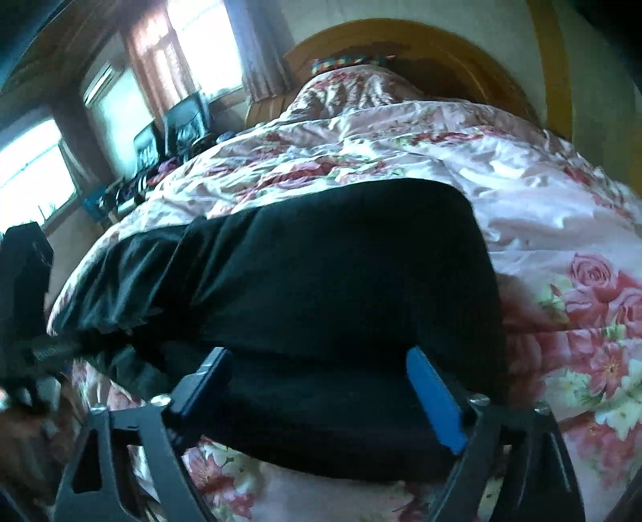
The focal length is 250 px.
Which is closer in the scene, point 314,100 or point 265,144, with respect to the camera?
point 265,144

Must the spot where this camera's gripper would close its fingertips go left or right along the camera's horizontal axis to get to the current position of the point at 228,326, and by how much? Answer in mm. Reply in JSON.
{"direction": "left", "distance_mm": 66}

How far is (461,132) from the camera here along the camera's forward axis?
1.426 ft

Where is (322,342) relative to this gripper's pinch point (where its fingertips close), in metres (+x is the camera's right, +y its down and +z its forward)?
(0.001, -0.001, 0.012)

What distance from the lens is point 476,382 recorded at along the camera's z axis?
0.099 meters

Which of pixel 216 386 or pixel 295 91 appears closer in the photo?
pixel 216 386

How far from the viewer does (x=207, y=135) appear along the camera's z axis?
5.240 feet

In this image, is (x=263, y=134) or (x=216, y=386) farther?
(x=263, y=134)

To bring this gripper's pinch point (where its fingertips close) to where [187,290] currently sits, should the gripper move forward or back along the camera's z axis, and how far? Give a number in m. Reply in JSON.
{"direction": "forward", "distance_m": 0.078}

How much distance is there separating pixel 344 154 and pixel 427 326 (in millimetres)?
400

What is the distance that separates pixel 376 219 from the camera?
5.98 inches

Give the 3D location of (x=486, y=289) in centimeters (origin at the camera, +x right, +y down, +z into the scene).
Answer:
(9.8, 0.5, 12.0)

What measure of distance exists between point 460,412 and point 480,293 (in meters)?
0.081

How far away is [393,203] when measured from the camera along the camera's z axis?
15.1 cm

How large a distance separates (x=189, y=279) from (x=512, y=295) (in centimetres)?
26.8

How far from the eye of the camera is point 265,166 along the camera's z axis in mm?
516

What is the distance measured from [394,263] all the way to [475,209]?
16.1cm

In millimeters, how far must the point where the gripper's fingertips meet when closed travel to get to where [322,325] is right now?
18

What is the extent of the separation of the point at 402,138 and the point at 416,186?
0.327 m

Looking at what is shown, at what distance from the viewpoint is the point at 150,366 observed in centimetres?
17.3

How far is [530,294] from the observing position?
126mm

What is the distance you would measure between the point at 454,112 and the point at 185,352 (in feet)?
2.387

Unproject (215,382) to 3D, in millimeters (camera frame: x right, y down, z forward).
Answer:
(-41, 41, 87)

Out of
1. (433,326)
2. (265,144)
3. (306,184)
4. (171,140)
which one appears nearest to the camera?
(433,326)

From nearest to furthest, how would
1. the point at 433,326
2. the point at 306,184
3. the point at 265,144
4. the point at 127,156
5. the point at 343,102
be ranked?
the point at 433,326
the point at 306,184
the point at 265,144
the point at 343,102
the point at 127,156

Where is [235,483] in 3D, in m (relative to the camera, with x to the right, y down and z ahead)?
(-0.053, 0.129, 0.111)

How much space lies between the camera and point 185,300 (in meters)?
0.203
